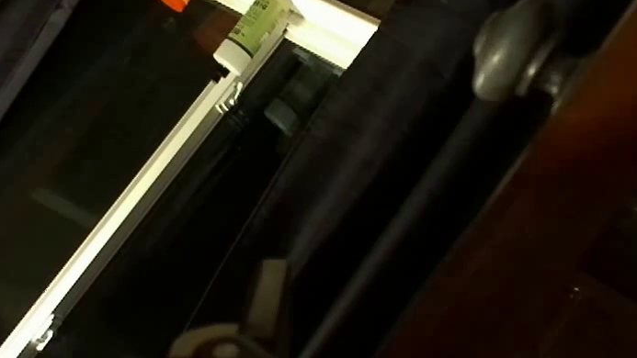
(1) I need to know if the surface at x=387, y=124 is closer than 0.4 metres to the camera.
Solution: No
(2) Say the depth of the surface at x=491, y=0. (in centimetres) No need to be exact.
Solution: 102 centimetres
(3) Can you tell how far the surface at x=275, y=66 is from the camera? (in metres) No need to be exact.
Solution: 1.45 metres
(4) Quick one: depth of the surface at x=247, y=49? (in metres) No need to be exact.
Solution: 1.30 metres
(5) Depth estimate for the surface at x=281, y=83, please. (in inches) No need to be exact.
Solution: 58 inches
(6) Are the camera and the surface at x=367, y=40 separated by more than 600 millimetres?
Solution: Yes
